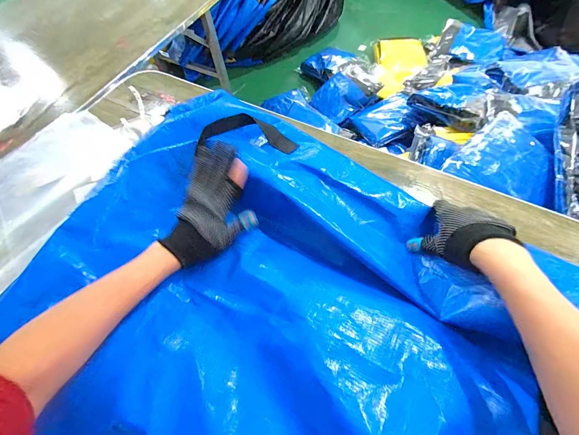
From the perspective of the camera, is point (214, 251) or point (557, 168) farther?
point (557, 168)

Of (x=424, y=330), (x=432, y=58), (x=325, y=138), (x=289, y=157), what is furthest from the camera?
(x=432, y=58)

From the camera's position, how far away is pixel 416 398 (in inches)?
11.39

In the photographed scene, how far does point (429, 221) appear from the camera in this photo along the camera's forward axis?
0.44m

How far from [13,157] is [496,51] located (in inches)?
62.52

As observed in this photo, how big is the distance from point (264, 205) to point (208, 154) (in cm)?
12.4

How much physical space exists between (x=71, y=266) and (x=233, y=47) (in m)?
1.19

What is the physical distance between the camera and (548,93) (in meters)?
0.80

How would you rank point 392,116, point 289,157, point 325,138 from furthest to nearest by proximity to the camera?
1. point 392,116
2. point 325,138
3. point 289,157

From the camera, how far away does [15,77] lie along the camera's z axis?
0.71 metres

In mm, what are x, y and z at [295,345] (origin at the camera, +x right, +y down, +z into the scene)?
(7, 149, 342)

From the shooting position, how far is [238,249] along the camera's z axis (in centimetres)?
41.2

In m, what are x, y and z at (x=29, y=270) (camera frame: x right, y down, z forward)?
(-0.351, 0.071, 0.396)

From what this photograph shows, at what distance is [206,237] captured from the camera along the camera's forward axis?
0.41 metres

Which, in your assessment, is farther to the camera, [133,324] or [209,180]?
[209,180]

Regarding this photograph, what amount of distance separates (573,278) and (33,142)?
86.6cm

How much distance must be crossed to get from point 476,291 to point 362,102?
0.93 metres

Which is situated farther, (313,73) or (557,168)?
(313,73)

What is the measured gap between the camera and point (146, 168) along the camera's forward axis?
1.557ft

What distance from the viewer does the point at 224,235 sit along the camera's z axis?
16.17 inches

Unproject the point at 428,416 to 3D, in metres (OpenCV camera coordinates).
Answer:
(0.132, 0.188, 0.277)

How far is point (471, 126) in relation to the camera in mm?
824

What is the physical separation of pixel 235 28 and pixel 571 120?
116.2 centimetres
